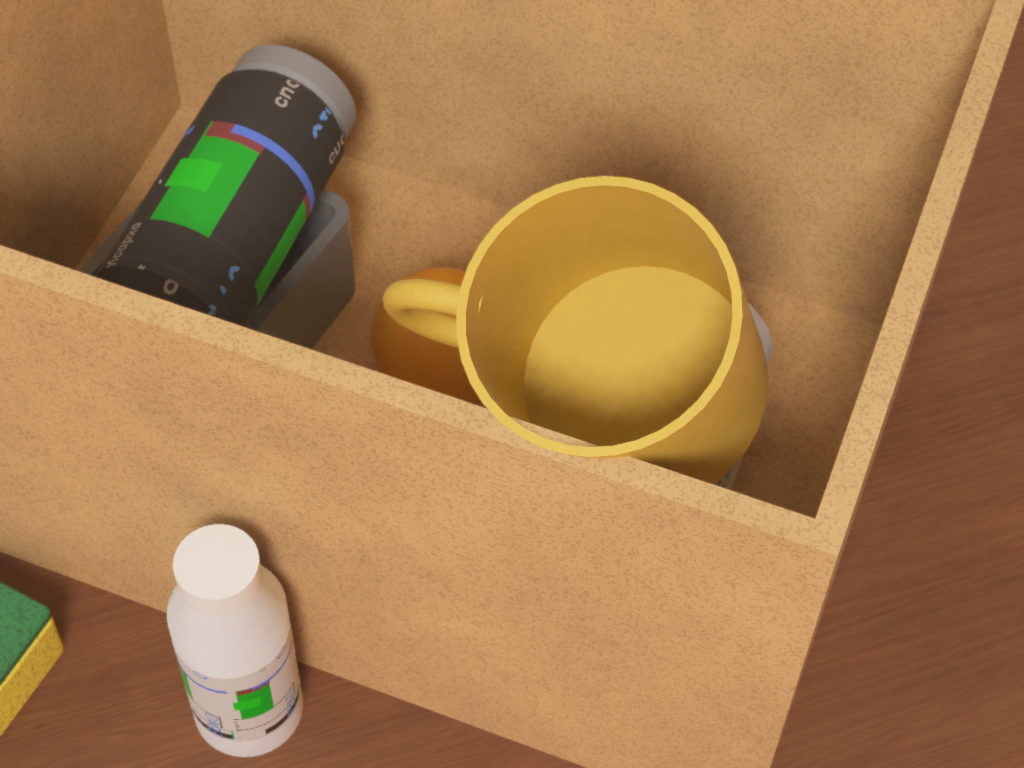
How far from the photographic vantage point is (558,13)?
817 mm

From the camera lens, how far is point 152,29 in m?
0.907

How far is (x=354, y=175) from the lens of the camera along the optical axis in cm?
94.4

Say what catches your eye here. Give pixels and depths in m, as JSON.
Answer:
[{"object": "bottle", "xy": [234, 643], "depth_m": 0.707}, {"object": "mug", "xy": [605, 327], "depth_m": 0.706}]

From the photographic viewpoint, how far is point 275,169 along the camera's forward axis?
802 mm

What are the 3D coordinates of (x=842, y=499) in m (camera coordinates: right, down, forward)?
(0.100, 0.035, 0.597)

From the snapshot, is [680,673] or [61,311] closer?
[61,311]

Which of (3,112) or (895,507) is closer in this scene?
(3,112)

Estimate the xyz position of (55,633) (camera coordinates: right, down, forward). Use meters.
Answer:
(-0.183, 0.100, 0.790)

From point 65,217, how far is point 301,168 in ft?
0.437

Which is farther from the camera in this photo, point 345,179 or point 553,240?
point 345,179

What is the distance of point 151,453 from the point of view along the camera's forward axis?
703 mm

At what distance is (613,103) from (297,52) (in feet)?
0.447

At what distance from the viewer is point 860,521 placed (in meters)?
0.846

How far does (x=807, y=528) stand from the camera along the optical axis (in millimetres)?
591

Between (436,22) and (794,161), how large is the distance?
164 millimetres

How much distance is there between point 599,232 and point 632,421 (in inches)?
2.84

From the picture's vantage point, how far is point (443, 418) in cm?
61.1
